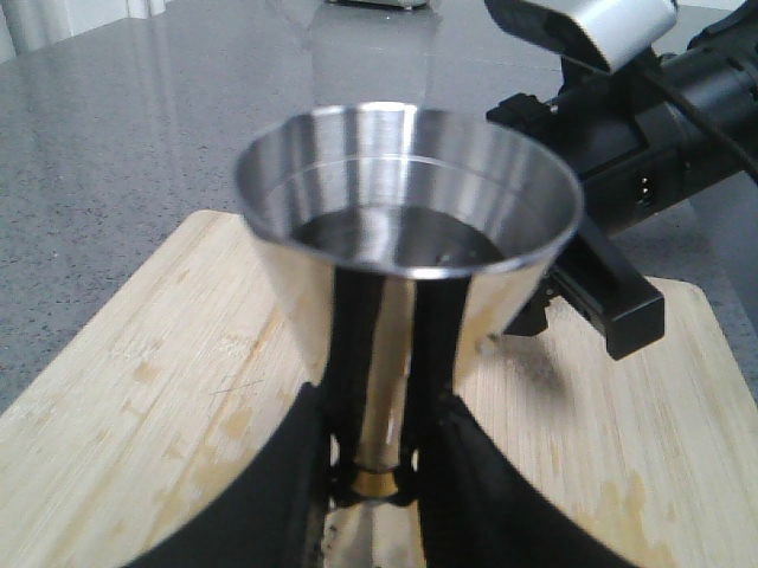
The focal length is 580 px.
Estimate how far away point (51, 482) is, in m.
0.19
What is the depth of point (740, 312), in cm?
32.1
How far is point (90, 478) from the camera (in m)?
0.19
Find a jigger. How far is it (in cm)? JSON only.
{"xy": [406, 224], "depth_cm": 10.4}
